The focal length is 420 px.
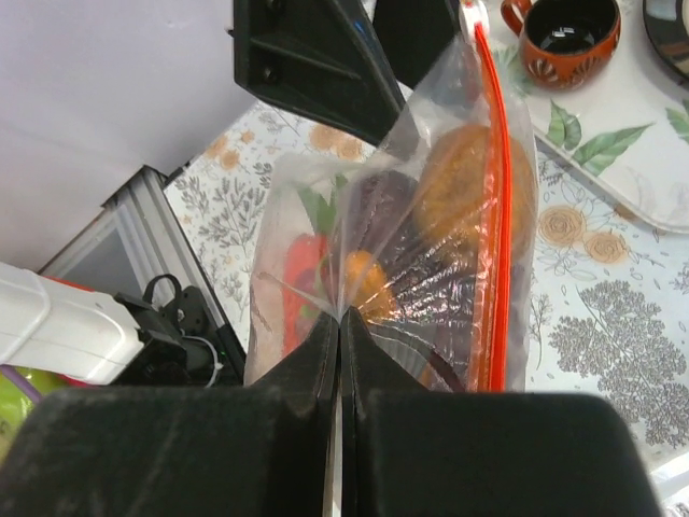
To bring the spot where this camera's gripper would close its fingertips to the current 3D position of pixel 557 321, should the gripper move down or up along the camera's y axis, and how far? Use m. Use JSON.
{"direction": "down", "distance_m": 0.031}

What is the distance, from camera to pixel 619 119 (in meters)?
0.38

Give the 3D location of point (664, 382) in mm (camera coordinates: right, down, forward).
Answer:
(249, 93, 325)

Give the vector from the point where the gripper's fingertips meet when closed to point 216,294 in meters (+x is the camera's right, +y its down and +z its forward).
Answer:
(-0.153, 0.019, 0.362)

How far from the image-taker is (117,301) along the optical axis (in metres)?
0.37

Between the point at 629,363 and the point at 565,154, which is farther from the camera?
the point at 565,154

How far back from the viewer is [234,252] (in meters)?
0.52

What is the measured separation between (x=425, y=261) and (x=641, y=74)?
14.90 inches

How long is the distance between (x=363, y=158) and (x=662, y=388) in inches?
13.73

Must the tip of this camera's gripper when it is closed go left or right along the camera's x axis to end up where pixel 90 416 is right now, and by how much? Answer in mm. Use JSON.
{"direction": "left", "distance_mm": 18}

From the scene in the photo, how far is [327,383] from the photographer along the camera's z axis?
83 mm

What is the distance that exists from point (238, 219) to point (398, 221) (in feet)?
1.34

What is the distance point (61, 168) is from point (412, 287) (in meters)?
0.58

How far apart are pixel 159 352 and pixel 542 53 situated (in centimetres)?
42.3

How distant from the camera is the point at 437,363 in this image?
136 millimetres

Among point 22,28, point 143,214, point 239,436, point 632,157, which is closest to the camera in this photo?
point 239,436

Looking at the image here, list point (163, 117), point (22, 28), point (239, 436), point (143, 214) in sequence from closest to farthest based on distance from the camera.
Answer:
point (239, 436) → point (22, 28) → point (163, 117) → point (143, 214)

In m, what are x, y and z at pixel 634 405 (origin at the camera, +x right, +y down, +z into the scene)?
(0.228, 0.112, 0.329)

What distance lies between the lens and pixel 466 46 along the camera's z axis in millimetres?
179

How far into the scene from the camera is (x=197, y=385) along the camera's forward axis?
45.2 cm

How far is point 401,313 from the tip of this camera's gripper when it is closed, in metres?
0.02

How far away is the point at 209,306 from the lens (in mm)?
513

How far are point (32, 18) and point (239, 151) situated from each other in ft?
0.79

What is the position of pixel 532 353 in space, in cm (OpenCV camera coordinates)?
(16.3, 7.8, 36.5)

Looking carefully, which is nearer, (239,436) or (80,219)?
(239,436)

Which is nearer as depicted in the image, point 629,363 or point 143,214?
point 629,363

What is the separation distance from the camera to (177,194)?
58.1 centimetres
